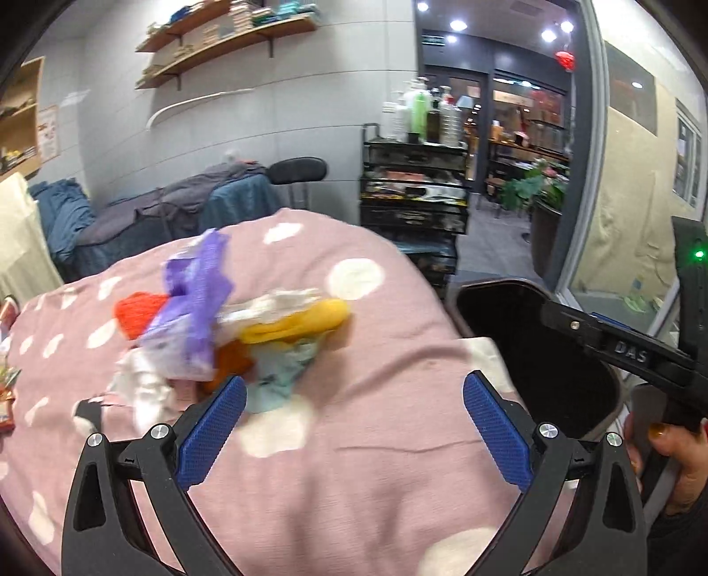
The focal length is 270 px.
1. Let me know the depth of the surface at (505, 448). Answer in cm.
The surface at (505, 448) sits about 6.8 centimetres away.
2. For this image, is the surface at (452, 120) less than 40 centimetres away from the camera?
No.
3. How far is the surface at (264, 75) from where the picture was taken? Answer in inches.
Maybe 40.4 inches.
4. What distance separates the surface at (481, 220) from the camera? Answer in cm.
That's 285.1 centimetres.
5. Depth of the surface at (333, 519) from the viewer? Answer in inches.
Roughly 4.2 inches from the viewpoint.
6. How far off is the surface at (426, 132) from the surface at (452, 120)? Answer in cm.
I get 11.2 centimetres.
